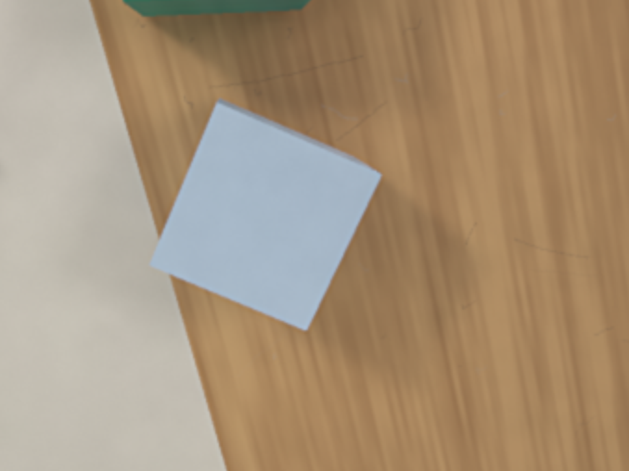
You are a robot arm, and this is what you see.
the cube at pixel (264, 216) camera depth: 22 centimeters.
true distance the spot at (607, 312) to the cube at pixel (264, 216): 14 centimeters.
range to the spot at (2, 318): 27 centimeters.
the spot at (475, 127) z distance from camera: 27 centimeters.
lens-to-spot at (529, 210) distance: 28 centimeters.
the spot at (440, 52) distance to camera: 27 centimeters.
